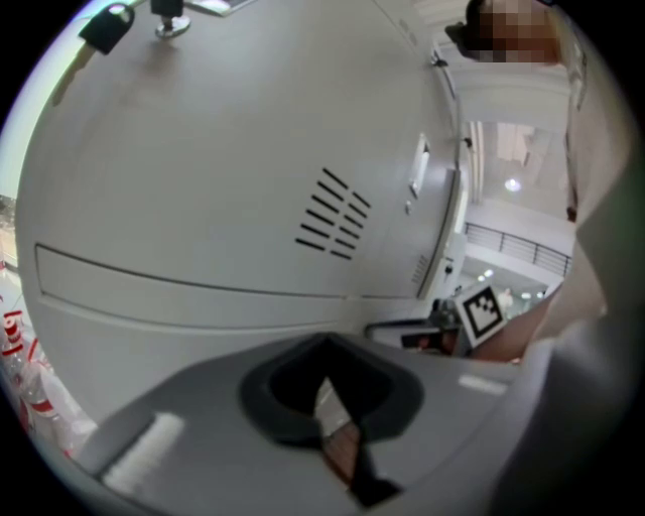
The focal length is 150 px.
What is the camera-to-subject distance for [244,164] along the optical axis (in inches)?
2.79

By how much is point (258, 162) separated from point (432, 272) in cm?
46.2

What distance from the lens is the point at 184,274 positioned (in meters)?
0.068

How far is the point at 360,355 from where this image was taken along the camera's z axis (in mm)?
70

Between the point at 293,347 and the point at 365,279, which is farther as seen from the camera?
the point at 365,279

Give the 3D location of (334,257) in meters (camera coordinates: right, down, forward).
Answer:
(0.010, -0.001, 0.135)

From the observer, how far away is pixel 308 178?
0.320ft

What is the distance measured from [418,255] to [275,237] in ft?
0.985

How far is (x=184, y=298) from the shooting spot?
7.0 cm

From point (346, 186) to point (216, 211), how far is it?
9.7cm

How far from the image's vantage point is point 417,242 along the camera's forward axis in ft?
0.857

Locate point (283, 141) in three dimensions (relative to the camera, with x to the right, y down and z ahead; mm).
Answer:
(-24, -72, 79)

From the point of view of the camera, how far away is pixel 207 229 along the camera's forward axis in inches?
2.75

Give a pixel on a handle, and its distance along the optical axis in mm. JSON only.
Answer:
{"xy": [419, 165], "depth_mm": 192}

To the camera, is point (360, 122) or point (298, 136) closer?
point (298, 136)

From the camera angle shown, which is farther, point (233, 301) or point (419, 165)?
point (419, 165)

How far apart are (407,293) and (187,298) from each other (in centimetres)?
37.1

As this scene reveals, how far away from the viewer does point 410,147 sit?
16.4 cm
